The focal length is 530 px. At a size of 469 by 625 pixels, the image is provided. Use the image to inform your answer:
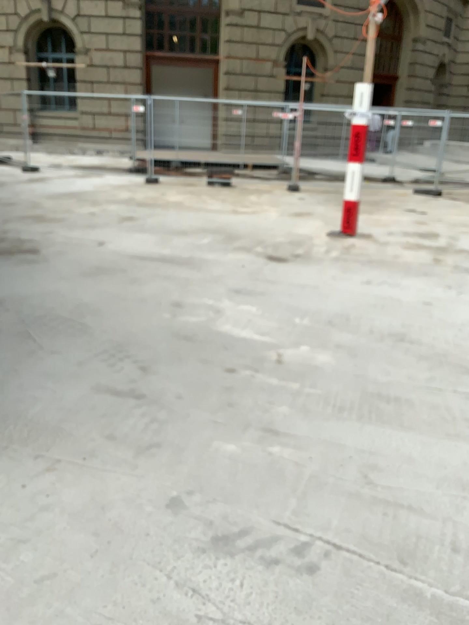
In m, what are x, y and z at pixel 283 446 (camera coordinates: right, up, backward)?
(0.23, -0.64, -2.48)

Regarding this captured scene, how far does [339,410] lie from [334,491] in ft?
2.29

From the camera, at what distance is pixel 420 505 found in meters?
2.13

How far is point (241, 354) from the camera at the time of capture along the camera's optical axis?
11.4 feet

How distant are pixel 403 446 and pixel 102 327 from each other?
222 centimetres

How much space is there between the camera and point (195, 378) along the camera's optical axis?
10.2 feet

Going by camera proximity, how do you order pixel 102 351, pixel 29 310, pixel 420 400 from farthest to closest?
1. pixel 29 310
2. pixel 102 351
3. pixel 420 400

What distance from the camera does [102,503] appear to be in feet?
6.66

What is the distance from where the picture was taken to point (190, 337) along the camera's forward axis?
3.71 meters

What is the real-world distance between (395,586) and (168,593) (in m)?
0.75

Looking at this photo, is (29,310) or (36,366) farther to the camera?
(29,310)

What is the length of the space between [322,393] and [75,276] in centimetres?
283

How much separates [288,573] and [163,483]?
65cm

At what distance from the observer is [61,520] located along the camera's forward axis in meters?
1.93

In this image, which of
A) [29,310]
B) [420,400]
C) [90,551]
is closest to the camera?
[90,551]

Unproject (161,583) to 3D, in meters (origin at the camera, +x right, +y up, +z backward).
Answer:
(-0.24, -0.88, -1.69)

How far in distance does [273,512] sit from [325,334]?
6.59ft

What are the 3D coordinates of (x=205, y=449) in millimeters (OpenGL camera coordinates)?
(-140, -641, -2430)

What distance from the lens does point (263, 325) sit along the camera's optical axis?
4000 millimetres

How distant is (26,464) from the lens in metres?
2.23

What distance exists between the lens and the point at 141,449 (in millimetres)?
2391

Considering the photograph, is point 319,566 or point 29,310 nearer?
point 319,566
